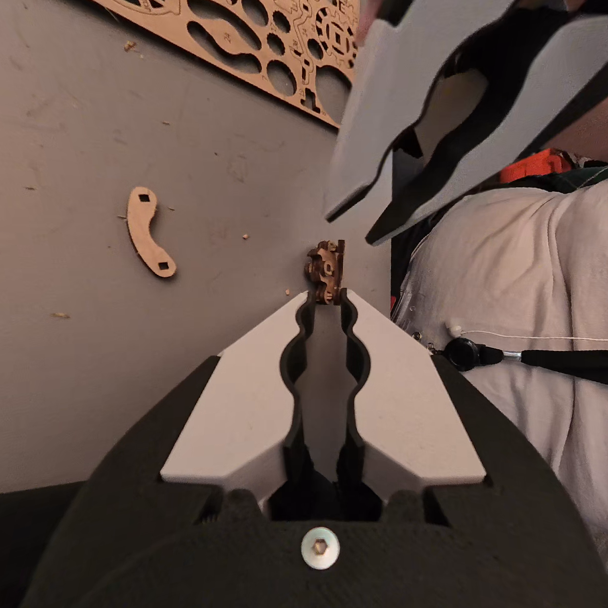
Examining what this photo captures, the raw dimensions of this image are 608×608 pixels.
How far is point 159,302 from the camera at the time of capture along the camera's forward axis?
12.0 centimetres

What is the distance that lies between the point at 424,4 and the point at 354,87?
1.10 inches

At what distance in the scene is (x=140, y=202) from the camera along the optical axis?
11.8cm

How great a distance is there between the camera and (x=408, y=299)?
0.339 m

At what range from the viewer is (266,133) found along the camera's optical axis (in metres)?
0.155

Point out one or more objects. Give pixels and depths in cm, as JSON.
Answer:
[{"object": "punched wooden sheet", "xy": [211, 8], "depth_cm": 14.7}]

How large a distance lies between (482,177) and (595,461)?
28.0 centimetres

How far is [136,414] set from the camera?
111 millimetres

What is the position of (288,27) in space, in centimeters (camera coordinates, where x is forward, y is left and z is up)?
(16.7, 0.6, 13.3)

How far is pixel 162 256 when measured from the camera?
12.0 cm

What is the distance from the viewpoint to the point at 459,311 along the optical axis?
299 mm

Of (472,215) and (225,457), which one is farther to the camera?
(472,215)

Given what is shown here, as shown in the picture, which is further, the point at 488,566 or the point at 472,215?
the point at 472,215

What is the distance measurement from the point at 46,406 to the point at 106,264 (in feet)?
0.151

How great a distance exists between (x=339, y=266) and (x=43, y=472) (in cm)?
12.8

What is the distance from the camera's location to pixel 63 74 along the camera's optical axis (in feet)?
0.375

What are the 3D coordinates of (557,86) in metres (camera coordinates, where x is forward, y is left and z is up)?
(0.107, -0.086, 0.073)
